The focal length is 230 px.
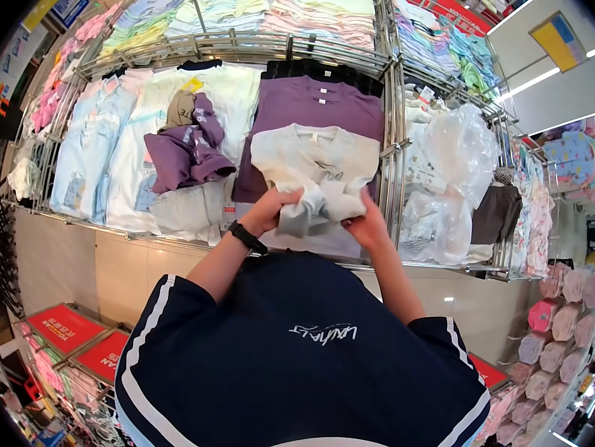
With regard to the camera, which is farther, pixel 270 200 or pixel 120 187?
pixel 120 187

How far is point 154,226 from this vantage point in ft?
2.166

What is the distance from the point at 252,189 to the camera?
0.705 meters

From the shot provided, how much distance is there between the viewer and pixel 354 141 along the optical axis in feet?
2.298

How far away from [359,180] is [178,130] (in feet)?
1.796

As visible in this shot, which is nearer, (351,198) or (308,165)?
(351,198)

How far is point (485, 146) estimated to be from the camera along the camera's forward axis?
0.599 meters

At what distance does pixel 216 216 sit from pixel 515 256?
133.5 cm

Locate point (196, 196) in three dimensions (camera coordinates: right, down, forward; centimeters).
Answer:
(-28.9, -7.7, 60.8)

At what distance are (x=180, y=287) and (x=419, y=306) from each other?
0.464 meters

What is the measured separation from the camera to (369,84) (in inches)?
28.77

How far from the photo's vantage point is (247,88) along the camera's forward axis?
705 millimetres

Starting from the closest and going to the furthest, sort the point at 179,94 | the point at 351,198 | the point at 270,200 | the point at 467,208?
the point at 270,200 < the point at 351,198 < the point at 179,94 < the point at 467,208

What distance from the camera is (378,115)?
71.9 cm

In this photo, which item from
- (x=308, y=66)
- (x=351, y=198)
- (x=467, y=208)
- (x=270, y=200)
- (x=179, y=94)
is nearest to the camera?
(x=270, y=200)

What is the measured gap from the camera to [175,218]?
612mm

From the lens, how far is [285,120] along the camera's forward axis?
716 millimetres

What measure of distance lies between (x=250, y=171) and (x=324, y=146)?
0.829 feet

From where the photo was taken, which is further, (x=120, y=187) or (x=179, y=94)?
(x=120, y=187)

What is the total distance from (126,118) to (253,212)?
2.552 ft

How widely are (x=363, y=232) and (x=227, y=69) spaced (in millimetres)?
771

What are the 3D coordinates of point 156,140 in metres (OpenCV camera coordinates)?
(-0.394, -0.231, 0.516)

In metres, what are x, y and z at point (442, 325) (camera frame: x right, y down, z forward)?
(0.282, 0.201, 0.348)
